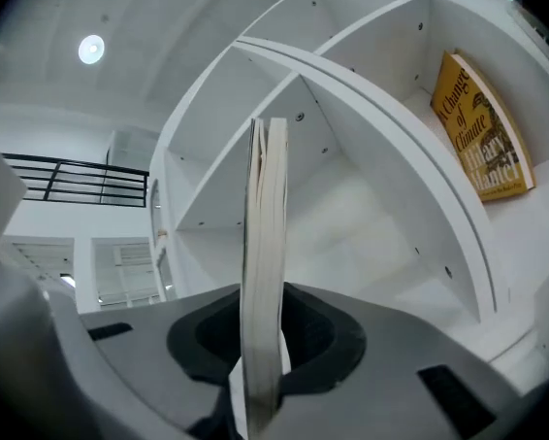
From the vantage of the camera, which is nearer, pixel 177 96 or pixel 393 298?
pixel 393 298

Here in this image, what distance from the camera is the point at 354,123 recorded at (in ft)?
0.426

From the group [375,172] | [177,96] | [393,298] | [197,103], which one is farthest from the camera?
[177,96]

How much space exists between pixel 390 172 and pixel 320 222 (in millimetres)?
239

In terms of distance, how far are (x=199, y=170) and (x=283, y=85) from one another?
0.454 m

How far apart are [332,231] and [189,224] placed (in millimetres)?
350

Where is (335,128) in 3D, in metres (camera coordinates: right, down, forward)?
(0.105, -0.154, 0.215)

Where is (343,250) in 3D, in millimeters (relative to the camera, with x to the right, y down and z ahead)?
(166, 73, 334)

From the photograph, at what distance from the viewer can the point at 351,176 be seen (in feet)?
1.040

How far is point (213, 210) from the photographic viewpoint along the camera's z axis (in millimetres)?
325

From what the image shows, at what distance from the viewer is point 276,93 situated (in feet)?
0.486

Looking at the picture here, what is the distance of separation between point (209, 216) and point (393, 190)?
363mm

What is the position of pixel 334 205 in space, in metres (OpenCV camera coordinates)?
(0.146, -0.034, 0.345)

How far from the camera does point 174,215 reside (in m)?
0.332

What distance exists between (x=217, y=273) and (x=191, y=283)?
0.239 feet

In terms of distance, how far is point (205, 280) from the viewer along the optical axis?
31.1cm

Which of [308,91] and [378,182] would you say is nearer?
[308,91]

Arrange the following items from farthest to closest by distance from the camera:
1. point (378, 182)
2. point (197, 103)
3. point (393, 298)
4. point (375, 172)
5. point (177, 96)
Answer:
point (177, 96) > point (197, 103) > point (393, 298) > point (378, 182) > point (375, 172)

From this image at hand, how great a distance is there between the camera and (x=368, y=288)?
0.299 metres

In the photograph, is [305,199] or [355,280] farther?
[305,199]

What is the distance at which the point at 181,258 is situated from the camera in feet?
0.972

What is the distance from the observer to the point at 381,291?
282mm

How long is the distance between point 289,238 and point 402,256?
0.925 feet
